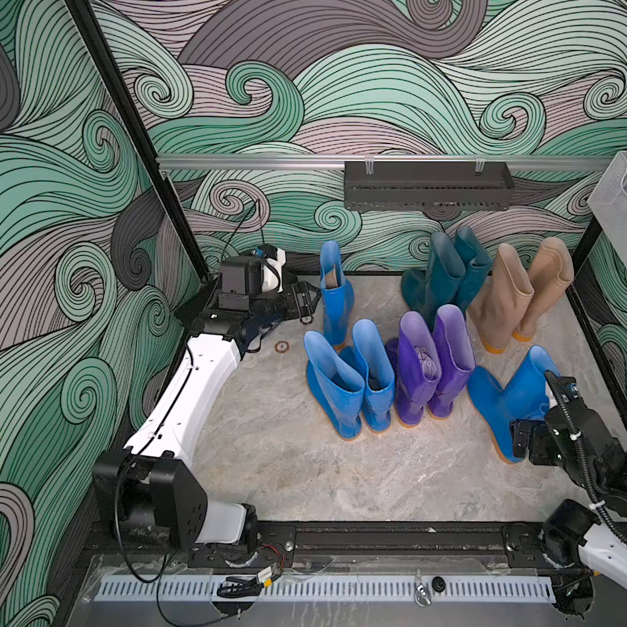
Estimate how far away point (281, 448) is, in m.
0.877
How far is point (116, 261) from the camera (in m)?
0.859
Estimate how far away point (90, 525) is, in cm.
77.4
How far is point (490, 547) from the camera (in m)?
0.759
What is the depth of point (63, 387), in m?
0.713
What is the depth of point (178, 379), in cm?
49.0
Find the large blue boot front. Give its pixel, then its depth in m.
(379, 392), 0.678 m
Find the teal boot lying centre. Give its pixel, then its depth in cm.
(476, 267), 89.0 cm
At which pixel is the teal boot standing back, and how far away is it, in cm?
(428, 289), 98.7 cm
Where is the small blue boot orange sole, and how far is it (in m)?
(338, 294), 0.851 m
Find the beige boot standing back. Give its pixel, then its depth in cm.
(495, 311), 95.7 cm
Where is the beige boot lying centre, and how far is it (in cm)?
(553, 267), 91.8 cm
